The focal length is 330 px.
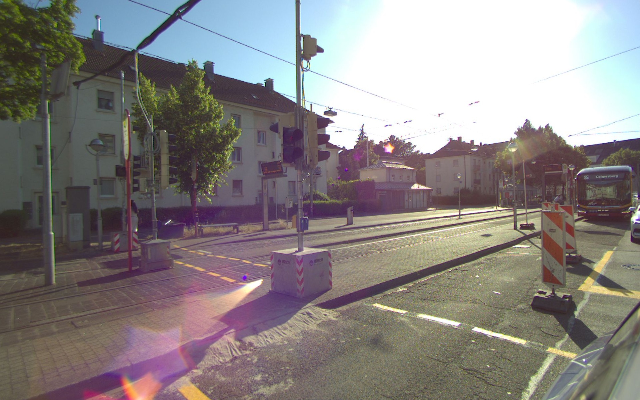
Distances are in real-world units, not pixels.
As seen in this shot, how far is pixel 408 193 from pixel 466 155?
34.1m

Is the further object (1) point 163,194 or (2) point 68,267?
(1) point 163,194

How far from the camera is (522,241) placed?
11.1 meters

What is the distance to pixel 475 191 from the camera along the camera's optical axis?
6110cm

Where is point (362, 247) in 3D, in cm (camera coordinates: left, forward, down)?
(-150, 1066, 158)

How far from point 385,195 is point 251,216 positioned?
21.4m

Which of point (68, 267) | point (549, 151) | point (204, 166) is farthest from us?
point (549, 151)

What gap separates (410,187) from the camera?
42.7 metres

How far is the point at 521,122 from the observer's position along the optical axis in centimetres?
6042

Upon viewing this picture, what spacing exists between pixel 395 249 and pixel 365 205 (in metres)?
27.6

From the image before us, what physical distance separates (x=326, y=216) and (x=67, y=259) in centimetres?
2129

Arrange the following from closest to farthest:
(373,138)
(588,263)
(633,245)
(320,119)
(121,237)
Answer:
(320,119) → (588,263) → (633,245) → (121,237) → (373,138)

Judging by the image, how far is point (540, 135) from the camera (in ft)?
191

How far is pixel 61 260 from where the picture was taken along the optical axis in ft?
31.4

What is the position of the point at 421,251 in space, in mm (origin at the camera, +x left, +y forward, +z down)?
(-2735, 8579, 1384)

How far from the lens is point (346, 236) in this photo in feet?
42.2

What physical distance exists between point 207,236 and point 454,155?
2655 inches

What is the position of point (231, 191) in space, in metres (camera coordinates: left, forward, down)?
(7.53, 29.42, -0.40)

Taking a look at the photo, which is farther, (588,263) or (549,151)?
(549,151)

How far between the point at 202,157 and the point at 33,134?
13566mm

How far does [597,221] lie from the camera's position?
1819cm

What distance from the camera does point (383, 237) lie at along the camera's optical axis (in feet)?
42.9
